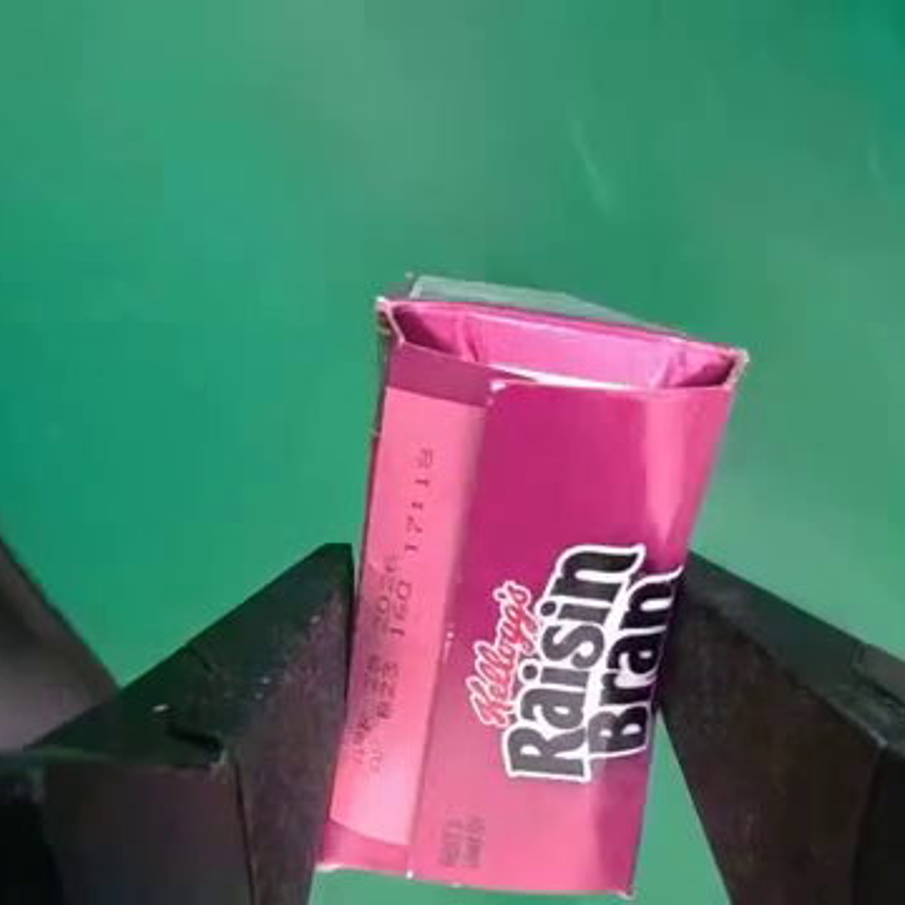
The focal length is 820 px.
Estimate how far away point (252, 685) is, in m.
0.07
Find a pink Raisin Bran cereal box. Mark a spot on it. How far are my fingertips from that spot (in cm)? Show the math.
Where the fingertips would meet: at (516, 588), depth ≈ 10.9 cm
Pink Raisin Bran cereal box: at (534, 604), depth ≈ 9.5 cm
Ahead = object depth − fingertip depth = 9.5 − 10.9 = -1.4 cm
Right of the fingertips ≈ 0.1 cm
Down from the fingertips ≈ 0.0 cm
Straight-line distance = √(ahead² + right² + down²) = √((-1.4)² + 0.1² + 0.0²) = 1.4 cm
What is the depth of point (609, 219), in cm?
27.3
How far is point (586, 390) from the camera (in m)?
0.09
